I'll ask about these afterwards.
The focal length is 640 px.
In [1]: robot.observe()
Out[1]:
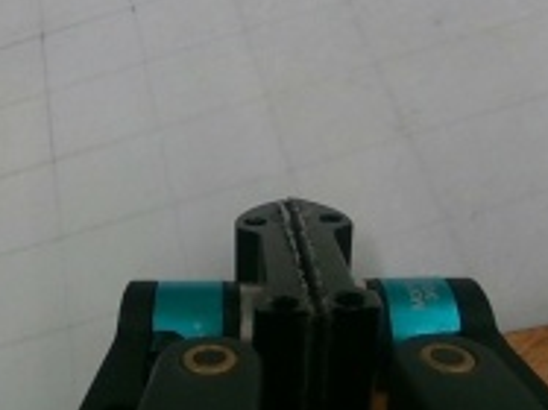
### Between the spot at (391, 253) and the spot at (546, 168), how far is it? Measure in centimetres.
The actual distance between the spot at (546, 168) and the spot at (391, 253) is close to 3 cm.

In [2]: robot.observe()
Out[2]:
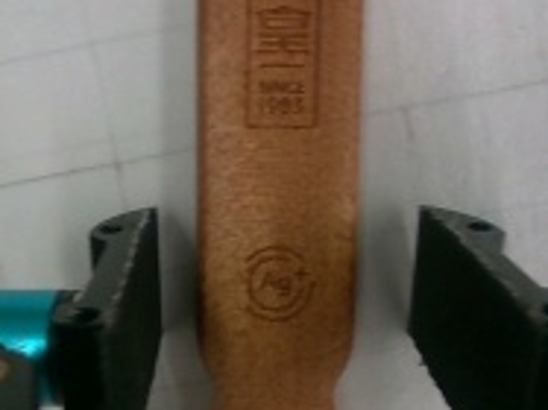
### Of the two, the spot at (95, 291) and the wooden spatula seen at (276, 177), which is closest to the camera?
Between the spot at (95, 291) and the wooden spatula seen at (276, 177), the one closer to the camera is the spot at (95, 291).

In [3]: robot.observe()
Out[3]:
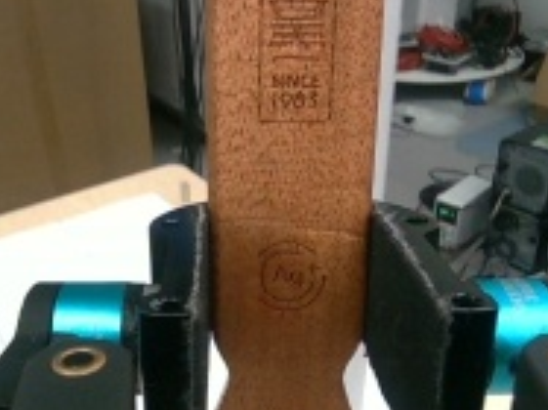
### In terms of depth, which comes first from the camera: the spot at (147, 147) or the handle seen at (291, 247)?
In the depth comparison of the spot at (147, 147) and the handle seen at (291, 247), the closer one is the handle seen at (291, 247).

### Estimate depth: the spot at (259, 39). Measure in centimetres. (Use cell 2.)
The spot at (259, 39) appears at a camera distance of 10 cm.

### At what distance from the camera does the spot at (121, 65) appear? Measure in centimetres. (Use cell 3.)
The distance from the camera to the spot at (121, 65) is 216 cm.

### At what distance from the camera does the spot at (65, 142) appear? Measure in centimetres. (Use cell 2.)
From where the picture was taken, the spot at (65, 142) is about 10 cm away.

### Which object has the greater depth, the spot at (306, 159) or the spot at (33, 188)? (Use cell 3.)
Between the spot at (306, 159) and the spot at (33, 188), the greater distance from the camera belongs to the spot at (33, 188).

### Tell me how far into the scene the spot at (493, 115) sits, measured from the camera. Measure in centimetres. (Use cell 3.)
From the lens, the spot at (493, 115) is about 290 cm away.

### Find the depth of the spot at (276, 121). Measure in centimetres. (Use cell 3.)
The range from the camera to the spot at (276, 121) is 10 cm.

